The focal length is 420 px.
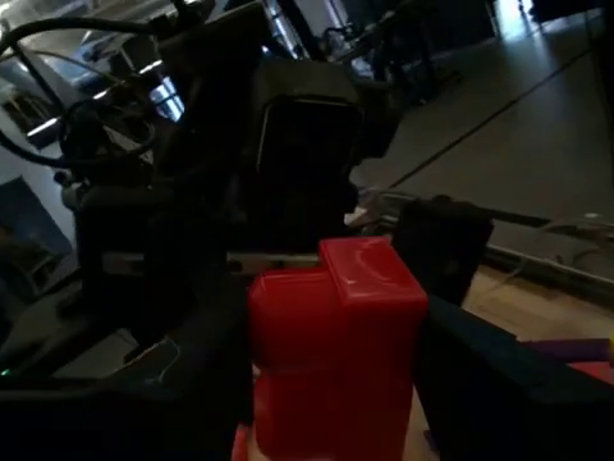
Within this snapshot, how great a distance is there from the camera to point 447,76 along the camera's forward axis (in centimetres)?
486.2

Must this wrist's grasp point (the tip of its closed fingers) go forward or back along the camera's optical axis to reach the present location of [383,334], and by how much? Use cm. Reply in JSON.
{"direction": "back", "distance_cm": 1.8}

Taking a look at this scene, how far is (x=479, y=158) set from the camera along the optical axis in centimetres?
298.9

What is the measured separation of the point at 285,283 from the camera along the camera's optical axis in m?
0.097

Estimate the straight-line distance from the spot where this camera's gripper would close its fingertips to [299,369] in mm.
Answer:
21

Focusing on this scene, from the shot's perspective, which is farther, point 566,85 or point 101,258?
point 566,85

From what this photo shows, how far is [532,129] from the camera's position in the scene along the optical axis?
9.669ft

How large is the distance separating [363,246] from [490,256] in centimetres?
51.2

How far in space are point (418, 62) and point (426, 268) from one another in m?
5.012

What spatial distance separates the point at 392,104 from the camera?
209 millimetres

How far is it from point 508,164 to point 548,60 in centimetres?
196.6

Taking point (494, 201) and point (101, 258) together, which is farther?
point (494, 201)

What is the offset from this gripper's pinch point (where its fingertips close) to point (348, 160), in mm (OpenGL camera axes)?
(13, 52, -89)

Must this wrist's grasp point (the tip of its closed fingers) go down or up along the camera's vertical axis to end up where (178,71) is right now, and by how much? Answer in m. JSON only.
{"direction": "up", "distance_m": 0.102}

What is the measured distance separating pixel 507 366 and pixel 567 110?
347.9cm

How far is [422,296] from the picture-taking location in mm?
91

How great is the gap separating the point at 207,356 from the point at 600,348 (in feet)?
1.320

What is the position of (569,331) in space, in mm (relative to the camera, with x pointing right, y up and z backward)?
(263, -101, -424)

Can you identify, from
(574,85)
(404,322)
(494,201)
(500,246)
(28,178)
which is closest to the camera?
(404,322)

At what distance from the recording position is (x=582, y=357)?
1.186 feet

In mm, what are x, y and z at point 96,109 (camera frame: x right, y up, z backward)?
(-221, 127, -425)

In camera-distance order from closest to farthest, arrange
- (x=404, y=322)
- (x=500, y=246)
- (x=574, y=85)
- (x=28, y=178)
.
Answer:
(x=404, y=322) → (x=500, y=246) → (x=574, y=85) → (x=28, y=178)

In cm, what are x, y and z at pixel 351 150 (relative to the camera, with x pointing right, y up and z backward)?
(2.0, 3.7, -19.5)

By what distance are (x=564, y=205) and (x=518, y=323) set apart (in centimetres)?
192.2

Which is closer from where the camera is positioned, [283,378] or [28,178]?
[283,378]

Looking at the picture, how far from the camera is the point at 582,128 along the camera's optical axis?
2636 mm

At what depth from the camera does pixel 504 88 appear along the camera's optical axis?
152.14 inches
